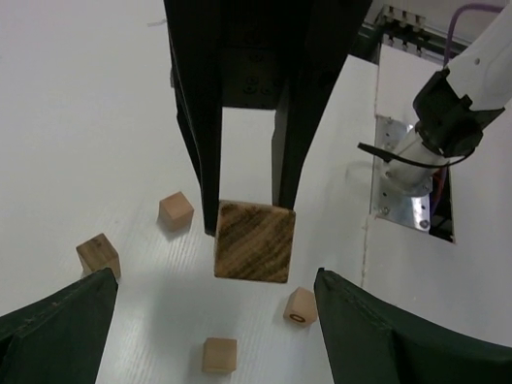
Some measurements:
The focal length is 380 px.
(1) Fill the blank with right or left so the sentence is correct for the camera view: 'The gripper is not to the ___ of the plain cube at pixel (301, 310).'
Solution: right
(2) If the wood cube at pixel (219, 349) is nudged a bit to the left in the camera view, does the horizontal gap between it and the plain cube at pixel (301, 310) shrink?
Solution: no
